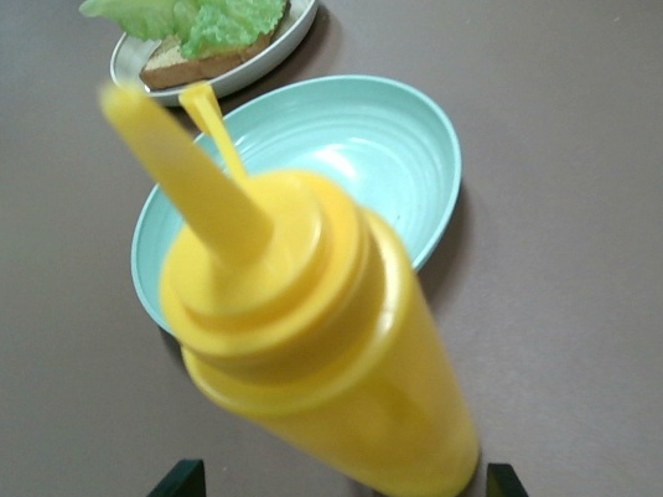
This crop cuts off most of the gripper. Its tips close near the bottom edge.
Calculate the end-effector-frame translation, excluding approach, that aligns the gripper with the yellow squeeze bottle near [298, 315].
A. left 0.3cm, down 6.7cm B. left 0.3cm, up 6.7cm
B

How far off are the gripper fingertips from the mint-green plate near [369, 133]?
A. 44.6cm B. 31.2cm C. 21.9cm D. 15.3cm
C

